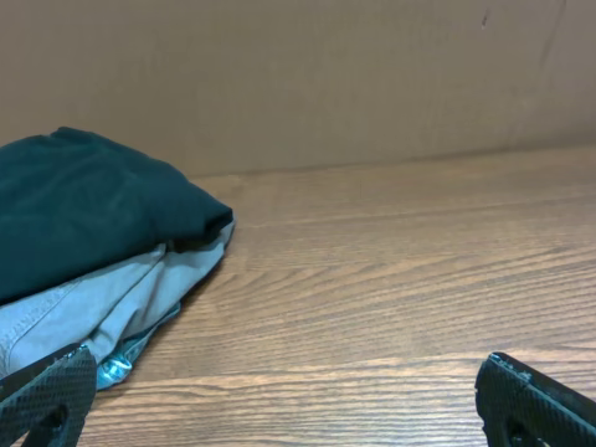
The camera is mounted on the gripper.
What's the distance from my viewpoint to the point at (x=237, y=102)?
0.545 m
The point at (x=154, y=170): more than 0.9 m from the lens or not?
no
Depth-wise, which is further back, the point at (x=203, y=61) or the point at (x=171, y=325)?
the point at (x=203, y=61)
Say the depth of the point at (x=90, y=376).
0.093 m
